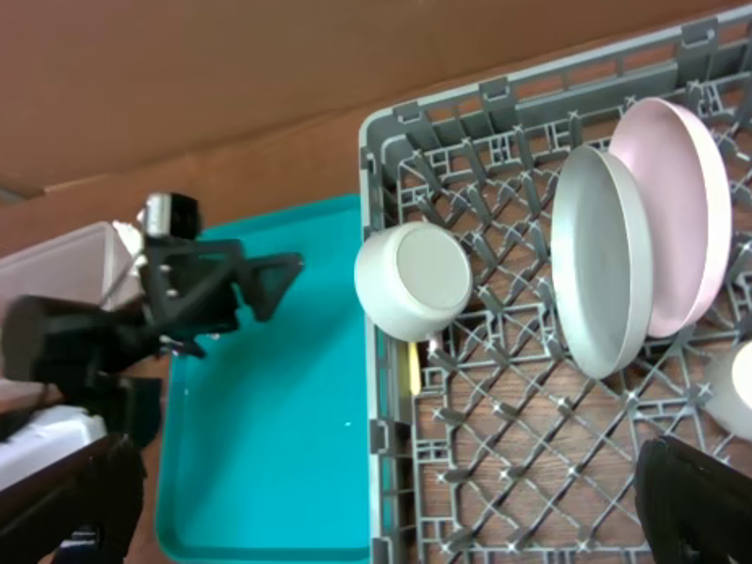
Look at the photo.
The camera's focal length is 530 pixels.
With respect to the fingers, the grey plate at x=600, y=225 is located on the right.
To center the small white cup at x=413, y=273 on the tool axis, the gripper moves 2.0 centimeters to the right and 13.2 centimeters down.
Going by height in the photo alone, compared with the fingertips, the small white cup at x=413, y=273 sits higher.
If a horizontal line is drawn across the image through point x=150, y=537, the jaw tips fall above it.
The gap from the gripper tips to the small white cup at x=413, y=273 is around 38.7 centimeters.
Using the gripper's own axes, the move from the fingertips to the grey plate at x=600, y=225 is 17.2 centimeters to the right, 7.7 centimeters down and 34.0 centimeters forward.
